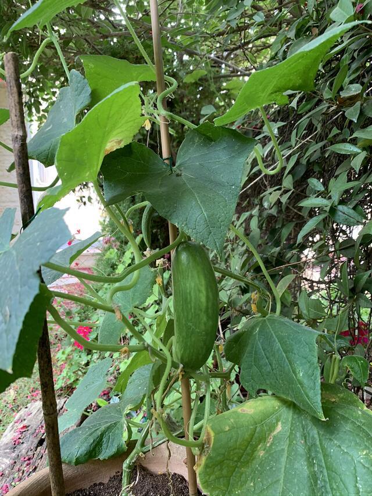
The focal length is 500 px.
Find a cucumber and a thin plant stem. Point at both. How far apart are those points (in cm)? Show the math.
Cucumber: at (194, 305), depth ≈ 55.7 cm
Thin plant stem: at (90, 343), depth ≈ 51.1 cm
Gap across the image ≈ 11.2 cm
Depth gap = 55.7 - 51.1 = 4.6 cm
Straight-line distance = √(gap across the image² + depth gap²) = √(11.2² + 4.6²) = 12.1 cm
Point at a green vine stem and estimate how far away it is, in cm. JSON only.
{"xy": [124, 273], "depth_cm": 54.9}
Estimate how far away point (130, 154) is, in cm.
55.4
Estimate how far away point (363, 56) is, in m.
0.812
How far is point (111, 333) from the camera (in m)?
0.794
